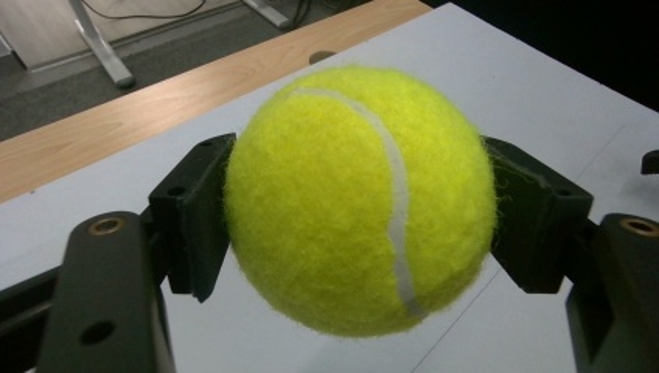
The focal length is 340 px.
(1) Camera distance of the surface at (x=600, y=193) (mm)? Roughly is fine.
Solution: I'd estimate 334 millimeters.
(2) Can the camera see the table right now?
Solution: Yes
(3) How do the surface at (x=98, y=34) and the surface at (x=457, y=167) compare, which is closer to the camera?
Solution: I'd say the surface at (x=457, y=167).
